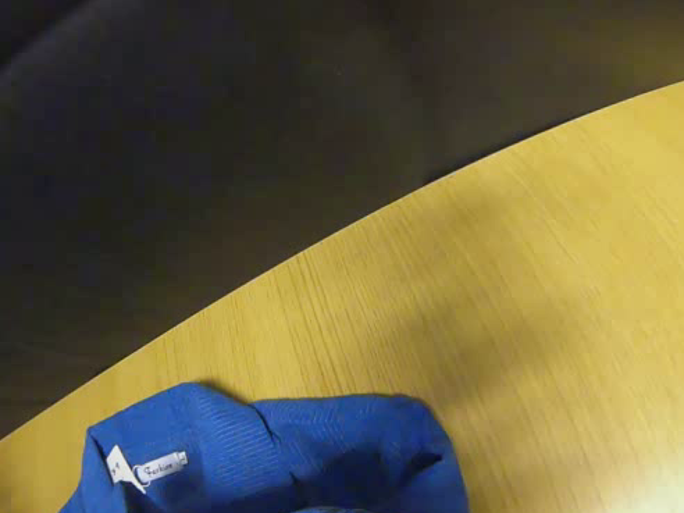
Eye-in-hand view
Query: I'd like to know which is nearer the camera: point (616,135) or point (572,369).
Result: Point (572,369).
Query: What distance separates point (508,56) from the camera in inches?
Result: 8.2 in.
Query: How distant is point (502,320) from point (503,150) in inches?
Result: 5.5 in.
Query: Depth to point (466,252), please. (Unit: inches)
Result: 10.8 in.
